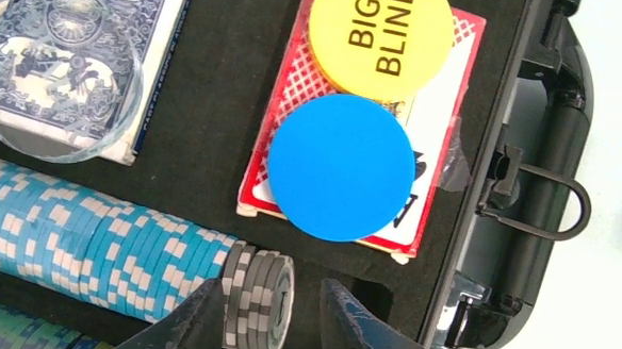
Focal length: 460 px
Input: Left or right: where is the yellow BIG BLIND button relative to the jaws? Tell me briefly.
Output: From the hand's current position, the yellow BIG BLIND button is to the right.
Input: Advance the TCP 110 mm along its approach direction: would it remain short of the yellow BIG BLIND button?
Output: No.
